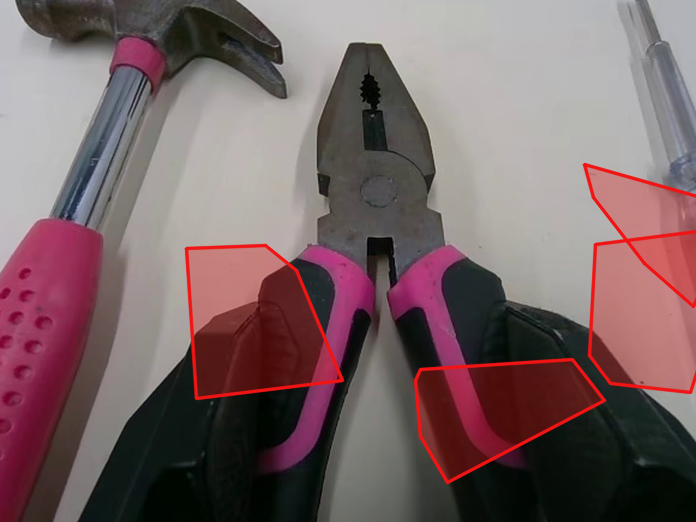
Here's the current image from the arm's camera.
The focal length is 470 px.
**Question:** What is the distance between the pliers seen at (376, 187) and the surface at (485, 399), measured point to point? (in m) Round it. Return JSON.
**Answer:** {"value_m": 0.05}

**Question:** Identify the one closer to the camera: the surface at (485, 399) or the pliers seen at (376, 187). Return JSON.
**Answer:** {"value": "surface at (485, 399)"}

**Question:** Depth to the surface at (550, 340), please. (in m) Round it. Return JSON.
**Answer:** {"value_m": 0.08}

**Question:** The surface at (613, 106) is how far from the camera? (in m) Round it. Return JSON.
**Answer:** {"value_m": 0.13}

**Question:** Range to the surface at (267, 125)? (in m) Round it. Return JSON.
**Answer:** {"value_m": 0.12}

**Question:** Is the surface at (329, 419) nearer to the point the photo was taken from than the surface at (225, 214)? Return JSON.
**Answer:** {"value": true}

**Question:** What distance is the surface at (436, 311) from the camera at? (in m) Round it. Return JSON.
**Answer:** {"value_m": 0.09}

